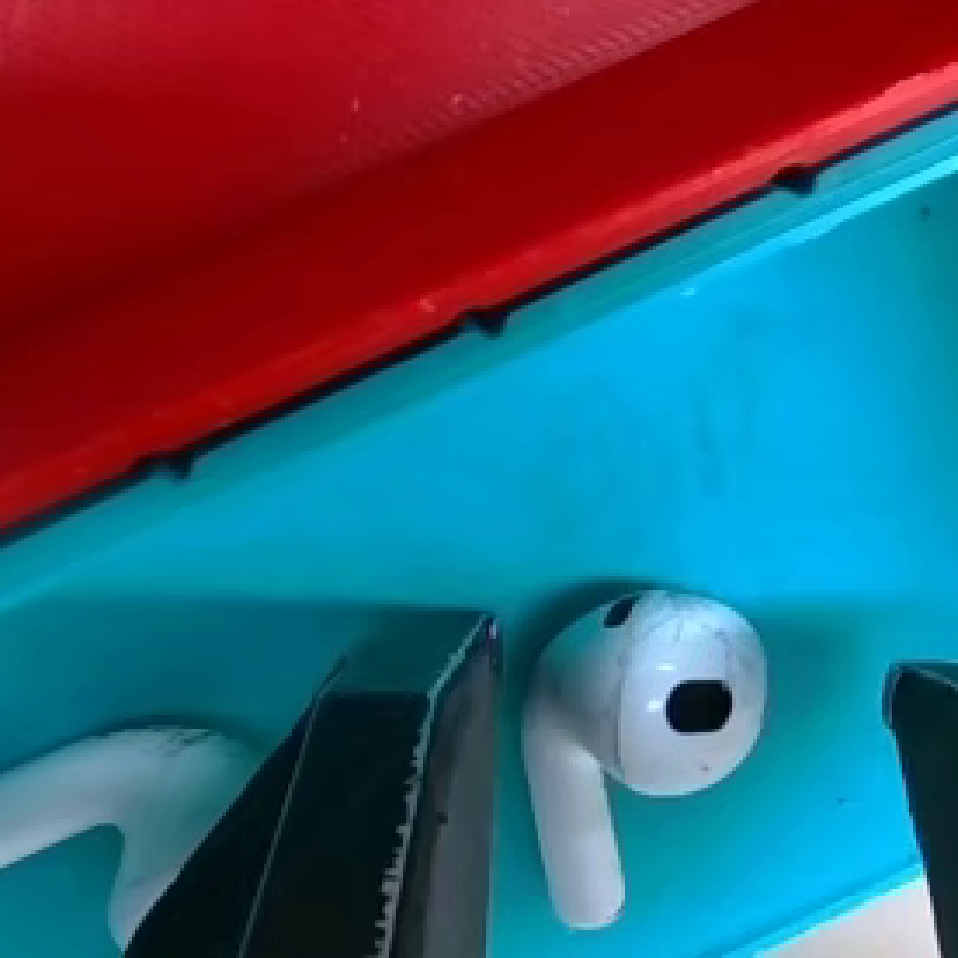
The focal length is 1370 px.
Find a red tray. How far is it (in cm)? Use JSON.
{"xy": [189, 98], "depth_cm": 8.4}
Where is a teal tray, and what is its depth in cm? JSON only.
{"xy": [952, 400], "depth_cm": 10.1}
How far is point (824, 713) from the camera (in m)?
0.111
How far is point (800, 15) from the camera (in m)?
0.081
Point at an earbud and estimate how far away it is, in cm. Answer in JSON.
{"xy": [643, 702], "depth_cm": 9.6}
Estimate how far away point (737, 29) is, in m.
0.084
